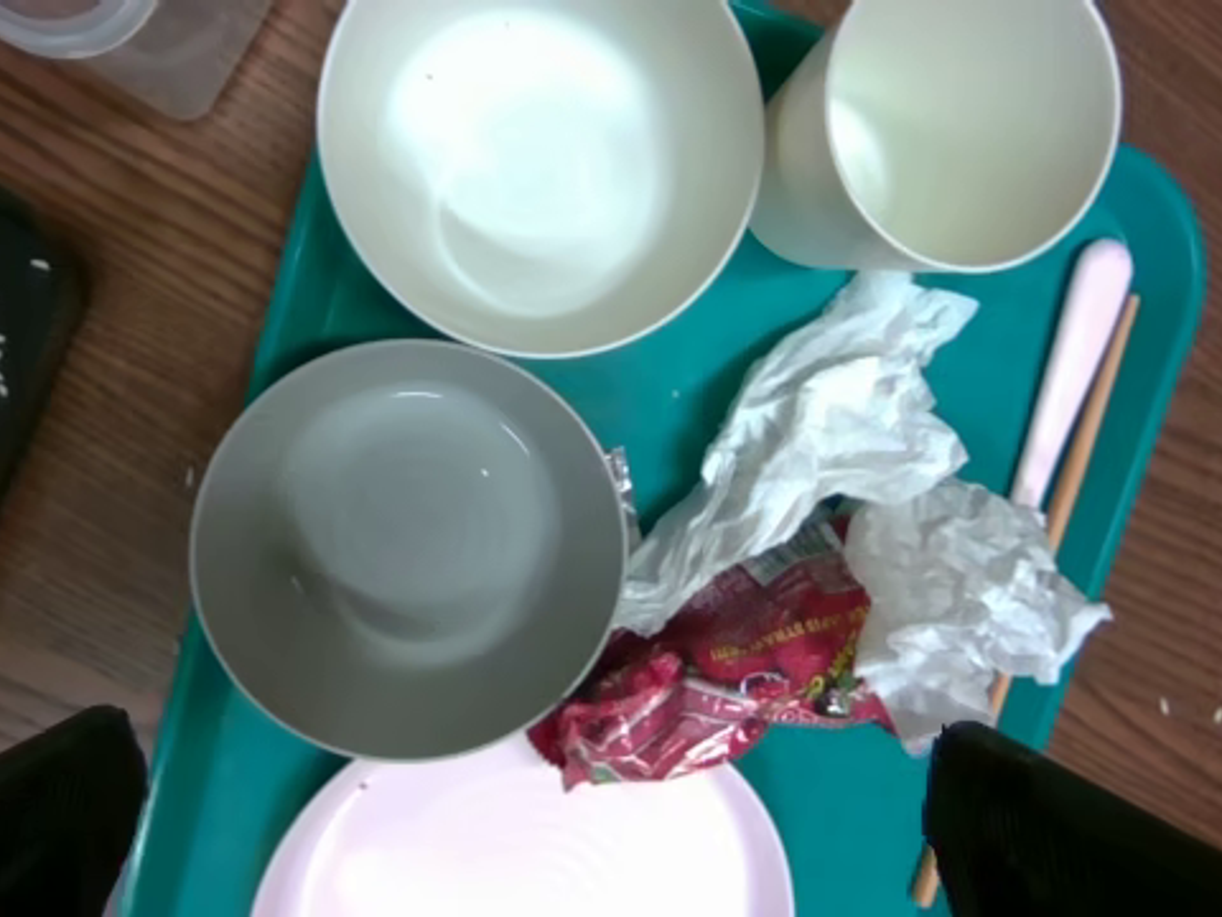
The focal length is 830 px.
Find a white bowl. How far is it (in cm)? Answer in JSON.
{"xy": [540, 166], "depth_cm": 26.2}
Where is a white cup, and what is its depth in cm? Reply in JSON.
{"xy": [971, 128], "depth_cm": 23.0}
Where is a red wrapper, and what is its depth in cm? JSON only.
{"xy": [711, 686], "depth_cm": 24.1}
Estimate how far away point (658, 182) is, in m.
0.264
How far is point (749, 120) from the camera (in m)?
0.226
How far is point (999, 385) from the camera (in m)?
0.296
